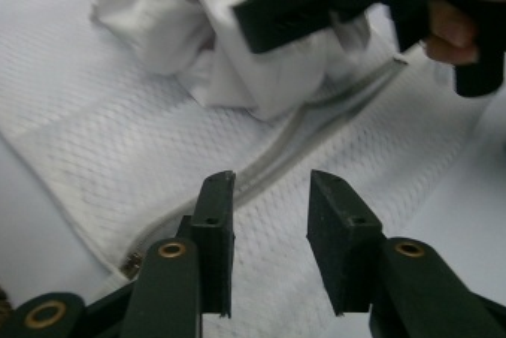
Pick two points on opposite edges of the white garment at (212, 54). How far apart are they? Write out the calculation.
Physical size ≈ 15.5 cm
Endpoints: (130, 44), (351, 73)
Size in the image = √((351 − 130)² + (73 − 44)²) = 223 px
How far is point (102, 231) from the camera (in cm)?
15.8
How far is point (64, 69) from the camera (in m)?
0.229
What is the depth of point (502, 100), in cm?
23.3
